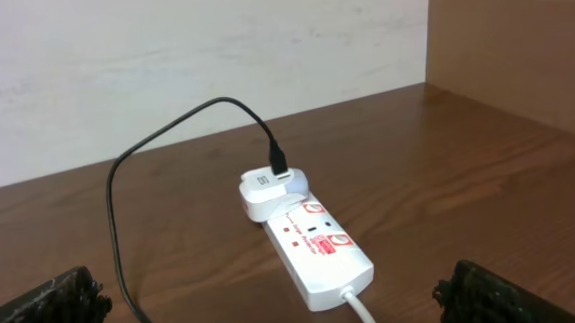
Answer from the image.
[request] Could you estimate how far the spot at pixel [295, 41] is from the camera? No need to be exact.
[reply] 60cm
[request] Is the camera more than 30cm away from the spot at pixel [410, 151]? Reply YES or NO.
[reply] YES
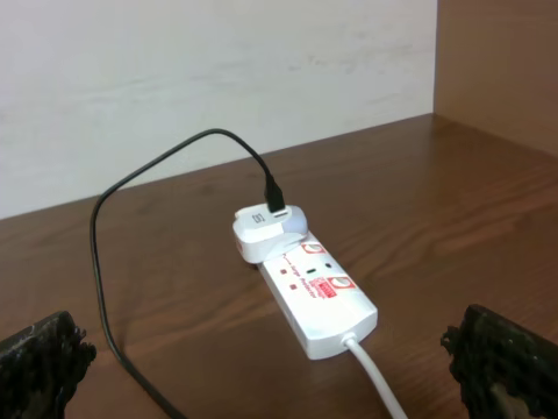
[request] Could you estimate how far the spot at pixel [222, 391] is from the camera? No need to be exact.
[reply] 27cm
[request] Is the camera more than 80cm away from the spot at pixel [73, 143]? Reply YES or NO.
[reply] NO
